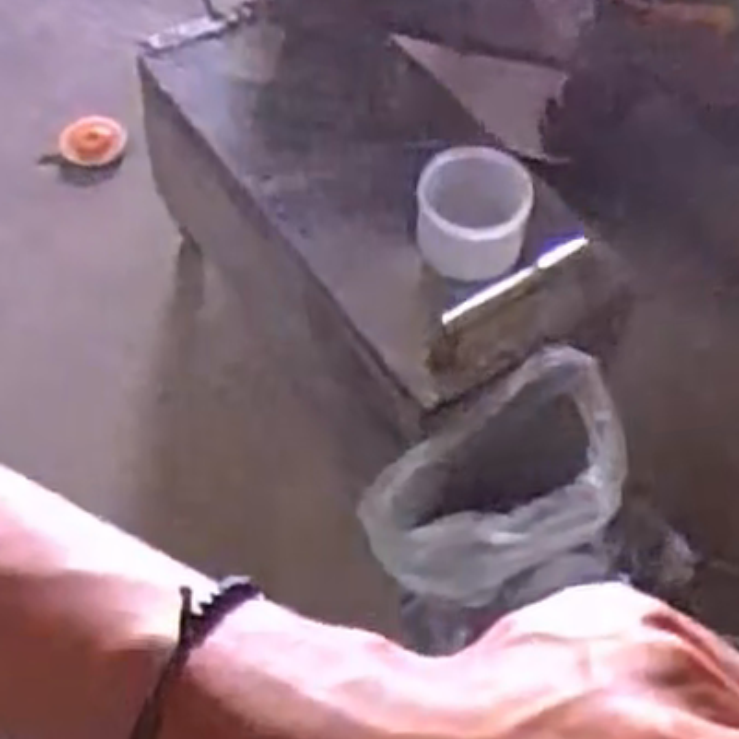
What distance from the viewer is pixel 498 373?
1310 mm

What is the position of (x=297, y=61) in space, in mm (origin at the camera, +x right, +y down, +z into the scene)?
(-86, -369, 1592)

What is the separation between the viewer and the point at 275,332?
174.1 centimetres

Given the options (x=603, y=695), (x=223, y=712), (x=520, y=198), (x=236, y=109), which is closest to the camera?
(x=603, y=695)

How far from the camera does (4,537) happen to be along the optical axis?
1.274 ft

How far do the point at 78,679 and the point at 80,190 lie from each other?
1588 millimetres

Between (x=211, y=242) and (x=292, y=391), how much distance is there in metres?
0.22

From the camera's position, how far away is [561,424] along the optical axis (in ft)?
4.39

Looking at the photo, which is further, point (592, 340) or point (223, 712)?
point (592, 340)

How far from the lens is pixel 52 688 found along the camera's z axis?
0.37m

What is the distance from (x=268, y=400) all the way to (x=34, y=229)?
44.1 cm

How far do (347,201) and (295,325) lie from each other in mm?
332

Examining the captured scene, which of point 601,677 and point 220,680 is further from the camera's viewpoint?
point 220,680

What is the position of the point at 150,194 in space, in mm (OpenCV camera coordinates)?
(-296, -240, 1839)

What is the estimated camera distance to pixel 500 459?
4.420ft

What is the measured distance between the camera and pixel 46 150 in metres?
1.90

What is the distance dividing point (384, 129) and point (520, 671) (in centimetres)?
125.7

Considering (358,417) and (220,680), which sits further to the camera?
(358,417)

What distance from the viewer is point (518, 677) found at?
0.34 m

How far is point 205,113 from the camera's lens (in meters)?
1.57

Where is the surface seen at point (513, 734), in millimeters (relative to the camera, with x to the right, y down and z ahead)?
(34, 84, 323)

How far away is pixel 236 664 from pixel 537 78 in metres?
1.53

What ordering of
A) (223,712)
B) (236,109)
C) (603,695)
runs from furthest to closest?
(236,109)
(223,712)
(603,695)
